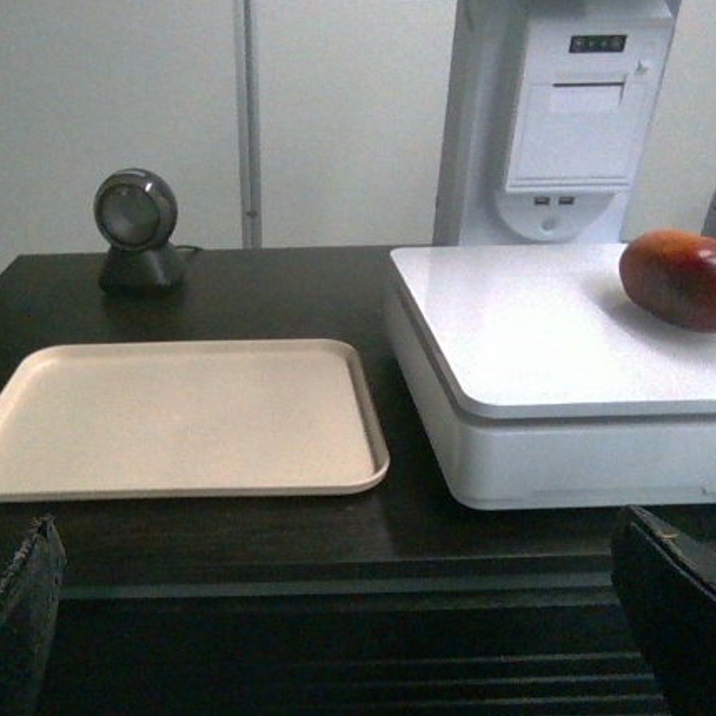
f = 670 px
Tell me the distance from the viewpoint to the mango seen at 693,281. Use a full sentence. Looking through the camera, the mango seen at 693,281 is about 41.9 cm away.
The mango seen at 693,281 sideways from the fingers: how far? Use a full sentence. The sideways correction needed to align the end effector with the mango seen at 693,281 is 25.7 cm to the right.
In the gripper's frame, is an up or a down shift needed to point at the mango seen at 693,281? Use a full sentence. To aim directly at the mango seen at 693,281, the end effector must shift, in its own frame, down.
